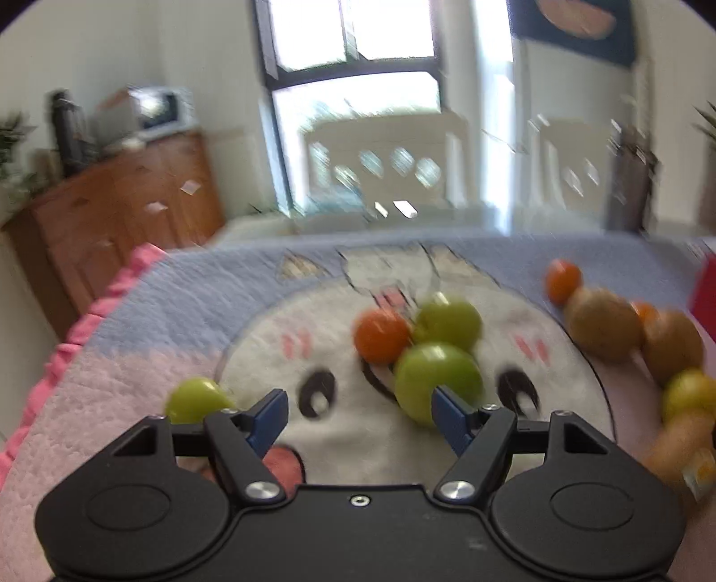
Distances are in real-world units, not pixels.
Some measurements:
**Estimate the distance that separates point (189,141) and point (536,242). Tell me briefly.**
Estimated: 173.4 centimeters.

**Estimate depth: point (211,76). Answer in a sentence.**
Its depth is about 143.1 centimeters.

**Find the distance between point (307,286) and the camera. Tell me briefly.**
Estimated at 32.6 centimeters.

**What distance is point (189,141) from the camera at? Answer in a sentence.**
It's roughly 141.3 centimeters from the lens.

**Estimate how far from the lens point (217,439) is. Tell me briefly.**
About 7.8 centimeters.

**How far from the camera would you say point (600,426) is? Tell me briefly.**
Roughly 16.3 centimeters from the viewpoint.

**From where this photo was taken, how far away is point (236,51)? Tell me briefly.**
Depth: 136.7 centimeters.

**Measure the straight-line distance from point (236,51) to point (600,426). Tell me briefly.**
~215.1 centimeters

